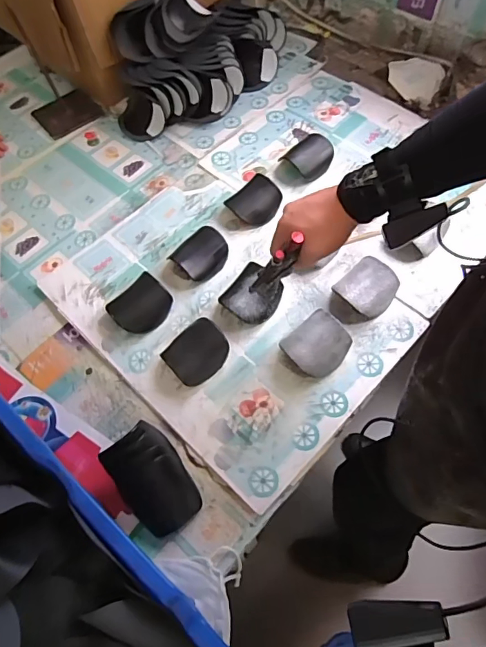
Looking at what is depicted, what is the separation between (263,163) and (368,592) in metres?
1.04

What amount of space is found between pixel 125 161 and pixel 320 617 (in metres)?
1.11

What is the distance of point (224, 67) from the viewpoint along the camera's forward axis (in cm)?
91.2

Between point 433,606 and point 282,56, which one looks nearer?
point 433,606

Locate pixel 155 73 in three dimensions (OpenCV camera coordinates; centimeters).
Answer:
(-17.1, -48.9, 87.9)

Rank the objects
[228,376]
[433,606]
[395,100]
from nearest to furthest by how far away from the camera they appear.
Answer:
[433,606] < [228,376] < [395,100]

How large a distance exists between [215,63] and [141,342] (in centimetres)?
59.8

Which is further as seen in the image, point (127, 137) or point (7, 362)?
point (127, 137)

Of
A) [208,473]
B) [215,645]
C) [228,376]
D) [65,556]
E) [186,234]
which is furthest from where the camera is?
[186,234]

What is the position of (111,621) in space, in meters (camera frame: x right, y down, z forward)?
(-0.120, 0.273, 0.411)

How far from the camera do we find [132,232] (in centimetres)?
82.0

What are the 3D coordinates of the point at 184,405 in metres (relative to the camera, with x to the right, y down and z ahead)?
(-0.085, 0.121, 0.658)

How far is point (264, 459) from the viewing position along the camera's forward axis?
2.015 feet

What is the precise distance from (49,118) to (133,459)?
80.2 cm

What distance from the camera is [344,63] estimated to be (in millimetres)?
1025

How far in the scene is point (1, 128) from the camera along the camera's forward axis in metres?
0.99

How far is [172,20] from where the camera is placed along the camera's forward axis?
88.2 cm

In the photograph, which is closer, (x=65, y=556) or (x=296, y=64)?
(x=65, y=556)

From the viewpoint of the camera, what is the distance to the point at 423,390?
1.875 ft

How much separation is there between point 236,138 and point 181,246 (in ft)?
1.04

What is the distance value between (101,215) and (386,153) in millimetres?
563

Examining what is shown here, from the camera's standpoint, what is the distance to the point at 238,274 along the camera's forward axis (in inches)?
30.02

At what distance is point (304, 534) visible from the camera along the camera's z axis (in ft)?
4.00
